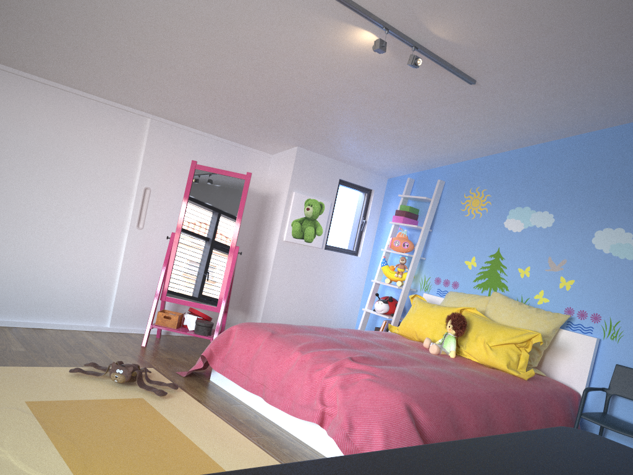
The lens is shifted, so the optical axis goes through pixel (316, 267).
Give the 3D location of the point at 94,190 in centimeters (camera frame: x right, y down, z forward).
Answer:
(-168, -59, 416)

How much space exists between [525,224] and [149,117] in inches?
122

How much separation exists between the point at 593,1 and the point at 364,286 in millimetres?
3487

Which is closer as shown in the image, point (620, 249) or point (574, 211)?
point (620, 249)

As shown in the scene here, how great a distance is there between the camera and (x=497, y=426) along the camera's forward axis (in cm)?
302

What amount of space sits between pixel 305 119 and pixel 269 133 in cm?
45

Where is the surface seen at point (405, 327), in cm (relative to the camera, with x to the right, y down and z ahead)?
(70, 47, 430)

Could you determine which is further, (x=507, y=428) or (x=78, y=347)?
(x=78, y=347)

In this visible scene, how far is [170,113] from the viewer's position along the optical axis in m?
4.26

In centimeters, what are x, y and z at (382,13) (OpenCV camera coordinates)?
(34, -130, 280)

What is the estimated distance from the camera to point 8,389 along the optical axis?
2.74m

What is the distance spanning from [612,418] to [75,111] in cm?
427

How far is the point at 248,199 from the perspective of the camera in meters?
5.02

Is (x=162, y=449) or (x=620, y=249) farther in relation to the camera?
(x=620, y=249)

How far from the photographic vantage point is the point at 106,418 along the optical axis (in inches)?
104

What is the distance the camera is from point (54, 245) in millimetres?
4042

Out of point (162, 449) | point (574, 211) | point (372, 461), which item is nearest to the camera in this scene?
point (372, 461)

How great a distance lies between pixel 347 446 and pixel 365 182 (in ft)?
11.2

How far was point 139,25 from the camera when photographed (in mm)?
3041

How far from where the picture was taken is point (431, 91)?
3.62 metres

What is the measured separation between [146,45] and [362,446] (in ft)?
8.45

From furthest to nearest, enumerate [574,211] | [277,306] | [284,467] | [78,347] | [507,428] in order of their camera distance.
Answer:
[277,306], [574,211], [78,347], [507,428], [284,467]

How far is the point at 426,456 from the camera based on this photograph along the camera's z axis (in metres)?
0.86
